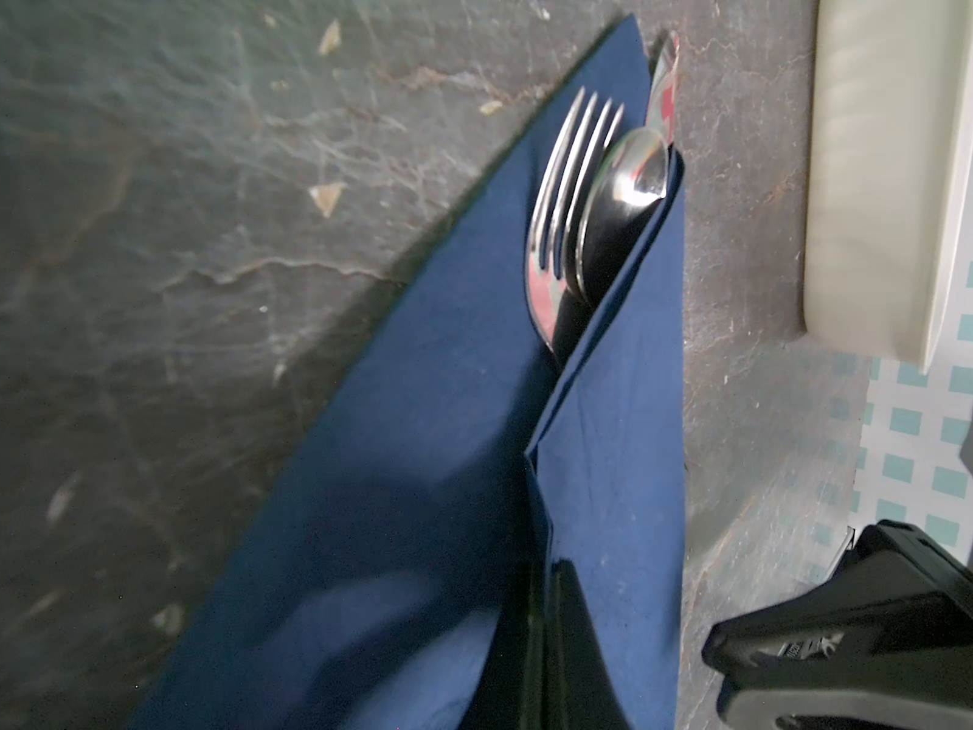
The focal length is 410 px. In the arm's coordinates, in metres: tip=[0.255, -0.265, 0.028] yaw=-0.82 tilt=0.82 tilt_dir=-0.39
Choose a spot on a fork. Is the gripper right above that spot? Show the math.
Fork: pixel (554, 208)
Where the gripper would land: (505, 563)
Gap right in the picture ≈ 0.017 m
Gap up in the picture ≈ 0.081 m
Picture right, in the arm's axes = (cos(yaw), sin(yaw)) = (cos(-0.82), sin(-0.82)) = (0.682, -0.731)
Picture up, in the arm's axes = (-sin(yaw), cos(yaw)) = (0.731, 0.682)
Move = gap right * picture right + gap up * picture up = 0.017 * (0.682, -0.731) + 0.081 * (0.731, 0.682) = (0.071, 0.043) m
Goal = tip + move = (0.255, -0.265) + (0.071, 0.043) = (0.326, -0.222) m
Distance to move = sqrt(0.071^2 + 0.043^2) = 0.083 m
Lined up (within 0.02 m)? 0.083 >= 0.02, so no
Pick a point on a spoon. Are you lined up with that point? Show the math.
Spoon: pixel (624, 201)
Where the gripper would land: (505, 563)
Gap right in the picture ≈ 0.039 m
Gap up in the picture ≈ 0.086 m
Picture right, in the arm's axes = (cos(yaw), sin(yaw)) = (cos(-0.82), sin(-0.82)) = (0.682, -0.731)
Picture up, in the arm's axes = (-sin(yaw), cos(yaw)) = (0.731, 0.682)
Move = gap right * picture right + gap up * picture up = 0.039 * (0.682, -0.731) + 0.086 * (0.731, 0.682) = (0.089, 0.030) m
Goal = tip + move = (0.255, -0.265) + (0.089, 0.030) = (0.344, -0.235) m
Distance to move = sqrt(0.089^2 + 0.030^2) = 0.094 m
Lined up (within 0.02 m)? 0.094 >= 0.02, so no
